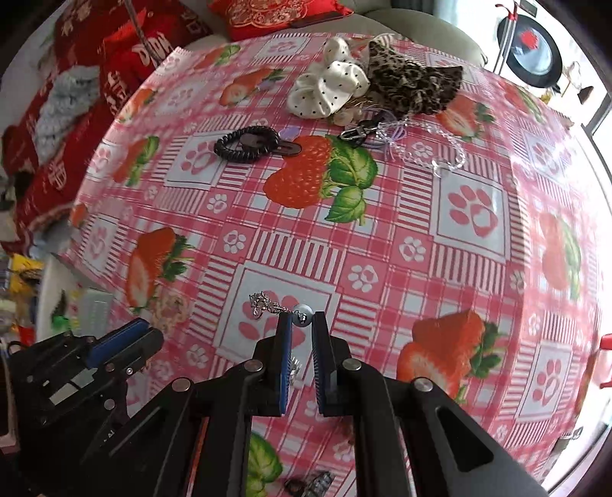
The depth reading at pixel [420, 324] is 0.137 metres.
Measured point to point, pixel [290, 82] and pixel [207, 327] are 0.273 metres apart.
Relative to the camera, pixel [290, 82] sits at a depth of 0.219 metres.
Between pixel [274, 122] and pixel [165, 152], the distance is 0.138 metres.
